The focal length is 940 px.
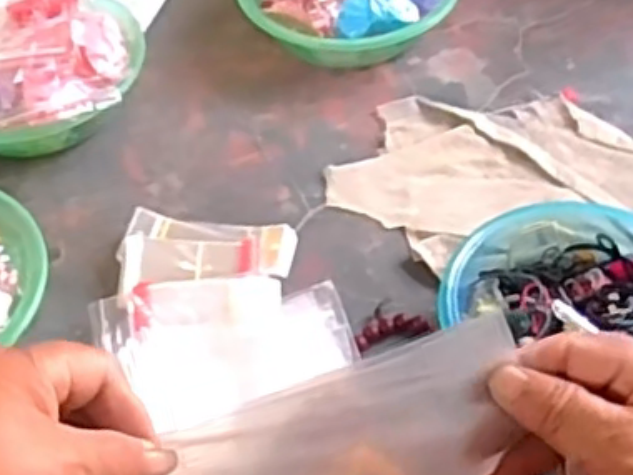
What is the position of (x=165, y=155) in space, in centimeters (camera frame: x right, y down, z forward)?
(-15.5, -8.2, 96.0)

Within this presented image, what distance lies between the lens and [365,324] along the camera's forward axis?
0.814 metres

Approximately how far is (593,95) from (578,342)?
2.401ft

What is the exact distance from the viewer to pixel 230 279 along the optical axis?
0.824 metres

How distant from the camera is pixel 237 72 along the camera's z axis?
1.053 m

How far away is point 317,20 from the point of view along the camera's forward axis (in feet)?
3.255

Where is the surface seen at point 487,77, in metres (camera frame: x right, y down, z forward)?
(0.185, -0.173, 1.037)

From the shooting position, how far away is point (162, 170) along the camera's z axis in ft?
3.109

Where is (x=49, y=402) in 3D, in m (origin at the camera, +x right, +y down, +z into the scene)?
(-0.089, 0.055, 0.307)

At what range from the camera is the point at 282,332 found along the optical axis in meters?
0.783

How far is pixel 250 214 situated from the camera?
35.75 inches

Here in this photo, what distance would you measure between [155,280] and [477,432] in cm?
51.4

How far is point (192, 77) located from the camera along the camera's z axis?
104.3cm

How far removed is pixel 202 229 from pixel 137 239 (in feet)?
0.206

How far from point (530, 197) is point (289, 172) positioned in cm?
23.7

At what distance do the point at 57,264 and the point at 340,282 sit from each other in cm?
26.6

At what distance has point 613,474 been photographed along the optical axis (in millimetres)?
309
